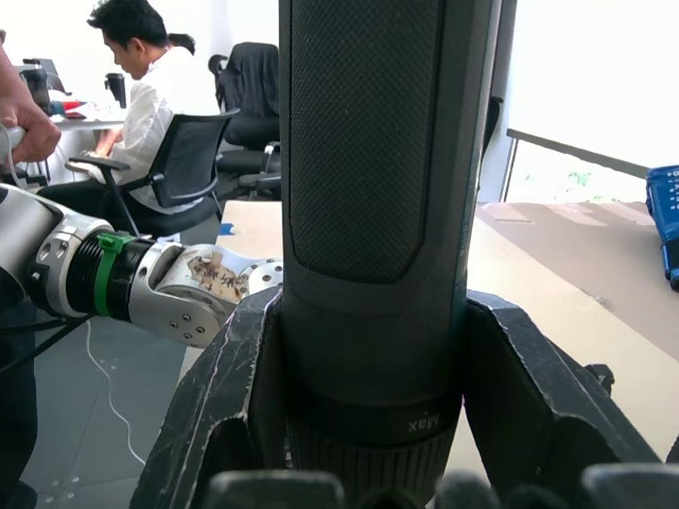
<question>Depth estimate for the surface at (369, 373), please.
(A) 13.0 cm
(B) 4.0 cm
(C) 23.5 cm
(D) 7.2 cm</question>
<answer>D</answer>
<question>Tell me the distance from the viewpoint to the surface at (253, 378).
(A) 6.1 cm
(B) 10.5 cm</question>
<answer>A</answer>
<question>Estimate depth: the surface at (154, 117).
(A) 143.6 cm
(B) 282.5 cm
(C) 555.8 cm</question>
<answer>A</answer>
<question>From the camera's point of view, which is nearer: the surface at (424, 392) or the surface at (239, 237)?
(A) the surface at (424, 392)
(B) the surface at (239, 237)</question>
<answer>A</answer>
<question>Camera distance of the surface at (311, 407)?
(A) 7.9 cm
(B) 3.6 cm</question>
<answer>A</answer>
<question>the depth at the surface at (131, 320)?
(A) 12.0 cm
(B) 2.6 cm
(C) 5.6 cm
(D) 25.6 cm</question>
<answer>D</answer>
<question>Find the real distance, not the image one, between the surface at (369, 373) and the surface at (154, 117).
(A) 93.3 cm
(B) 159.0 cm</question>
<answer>B</answer>
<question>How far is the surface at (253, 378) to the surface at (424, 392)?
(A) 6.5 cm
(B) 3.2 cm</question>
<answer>B</answer>
